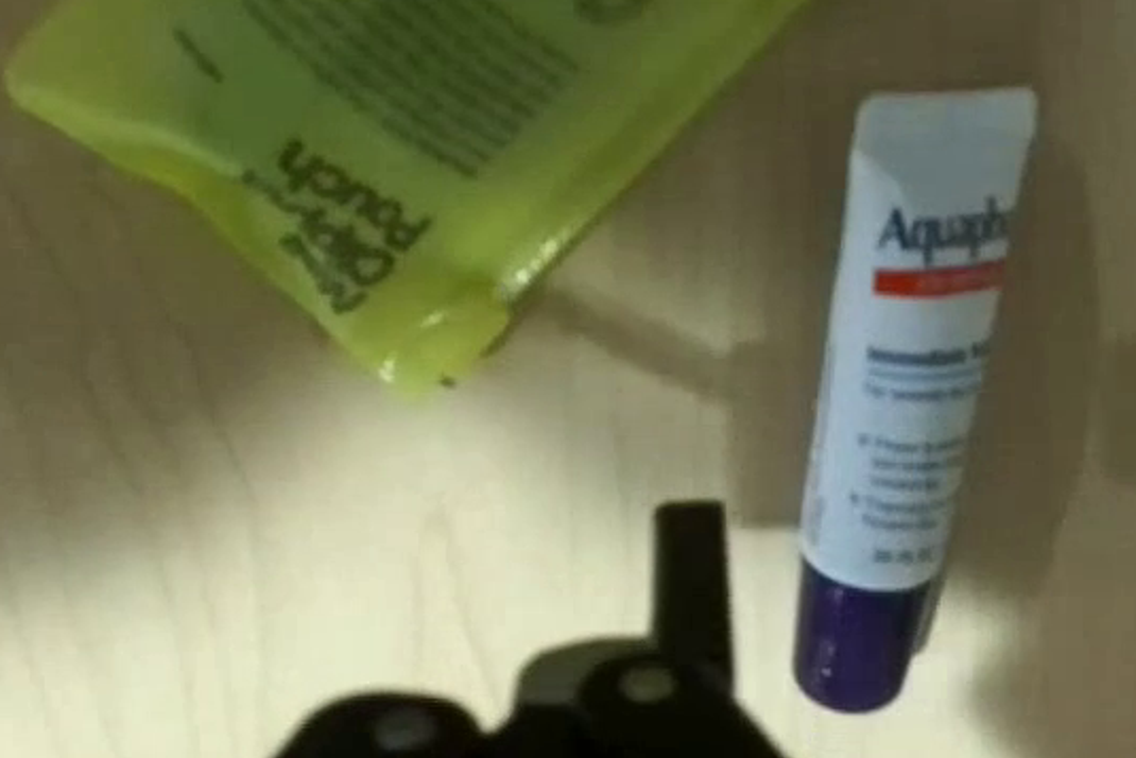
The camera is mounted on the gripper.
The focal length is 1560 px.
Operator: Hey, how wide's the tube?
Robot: ~19 mm
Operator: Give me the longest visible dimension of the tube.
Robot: ~83 mm
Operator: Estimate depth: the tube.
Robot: ~179 mm
